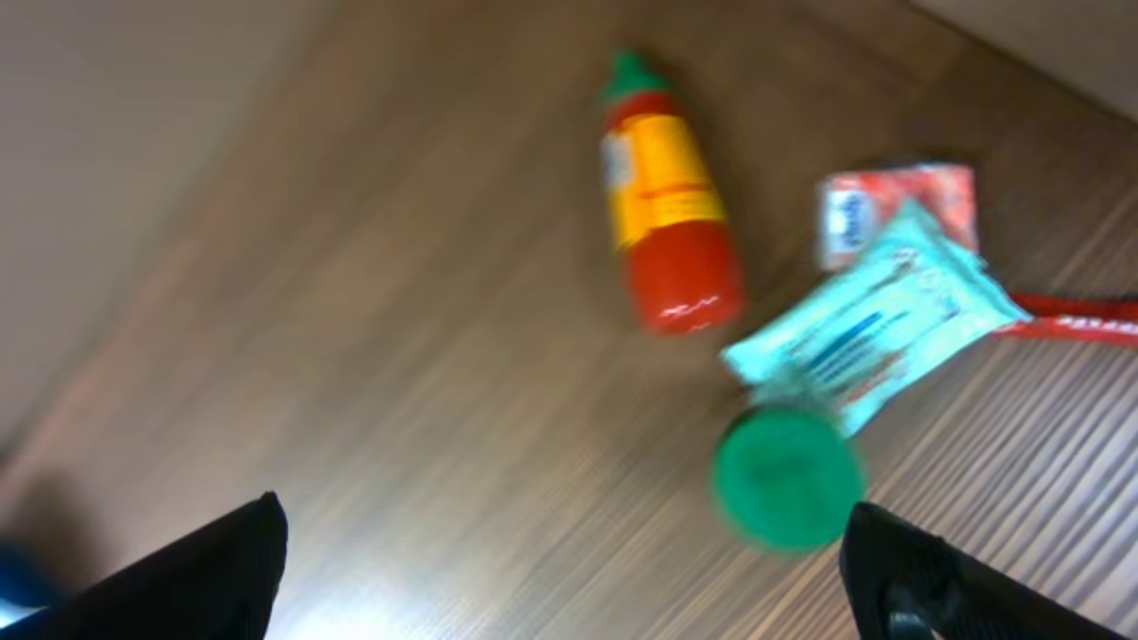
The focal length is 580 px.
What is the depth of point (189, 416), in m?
0.460
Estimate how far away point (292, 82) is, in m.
0.457
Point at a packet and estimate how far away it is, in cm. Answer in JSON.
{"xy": [911, 304], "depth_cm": 31.9}
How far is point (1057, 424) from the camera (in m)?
0.319
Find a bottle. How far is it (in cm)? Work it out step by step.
Position in the image: (673, 240)
Opposite edges: (611, 205), (707, 177)
Apparent size = √((707 − 611)² + (205 − 177)²) = 100 px
Actual size ≈ 6.0 cm
Distance = focal length × actual size / apparent size = 580 × 6.0 / 100 = 34.8 cm
